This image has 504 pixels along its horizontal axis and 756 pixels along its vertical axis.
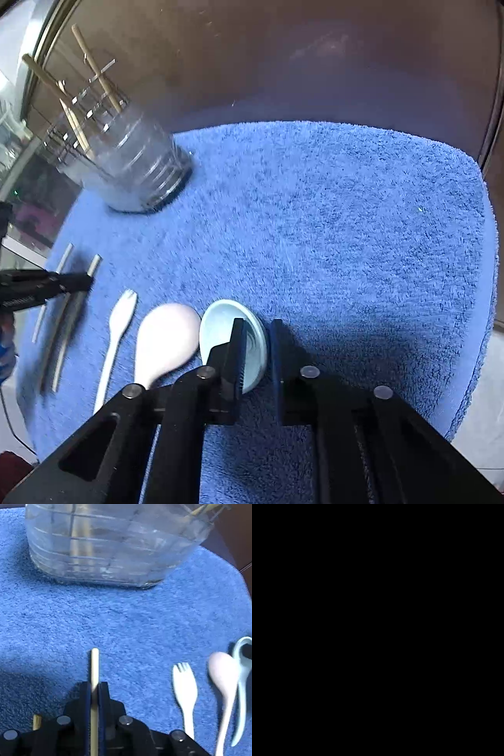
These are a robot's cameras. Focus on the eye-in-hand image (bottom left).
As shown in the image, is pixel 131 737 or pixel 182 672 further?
pixel 182 672

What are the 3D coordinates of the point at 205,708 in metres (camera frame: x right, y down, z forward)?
(0.089, 0.081, 0.158)

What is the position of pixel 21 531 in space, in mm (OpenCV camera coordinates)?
(-110, -114, 143)

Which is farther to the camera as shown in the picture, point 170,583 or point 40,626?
point 170,583

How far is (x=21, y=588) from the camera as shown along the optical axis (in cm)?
12.5

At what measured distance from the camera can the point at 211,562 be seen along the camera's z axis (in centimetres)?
25.6

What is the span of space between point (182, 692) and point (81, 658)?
0.318 feet

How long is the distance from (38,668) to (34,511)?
0.359ft

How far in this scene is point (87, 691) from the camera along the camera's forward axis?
10.2 centimetres

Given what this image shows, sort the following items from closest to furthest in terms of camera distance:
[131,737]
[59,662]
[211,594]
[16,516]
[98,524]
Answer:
1. [131,737]
2. [98,524]
3. [59,662]
4. [16,516]
5. [211,594]

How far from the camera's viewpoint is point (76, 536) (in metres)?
0.094

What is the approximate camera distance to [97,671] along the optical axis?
124 mm

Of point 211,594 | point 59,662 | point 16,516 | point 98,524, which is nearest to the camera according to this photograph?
point 98,524

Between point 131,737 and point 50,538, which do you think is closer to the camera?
point 131,737

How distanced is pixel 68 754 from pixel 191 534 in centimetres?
14.8

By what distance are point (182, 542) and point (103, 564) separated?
0.063 meters

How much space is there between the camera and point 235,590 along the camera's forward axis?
0.268 metres

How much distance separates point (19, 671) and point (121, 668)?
8.0 centimetres

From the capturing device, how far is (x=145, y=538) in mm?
104

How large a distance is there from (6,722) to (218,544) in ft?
1.272

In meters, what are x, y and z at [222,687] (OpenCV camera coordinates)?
(0.109, 0.060, 0.161)

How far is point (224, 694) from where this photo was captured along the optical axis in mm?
160

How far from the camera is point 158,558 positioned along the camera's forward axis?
0.414 ft
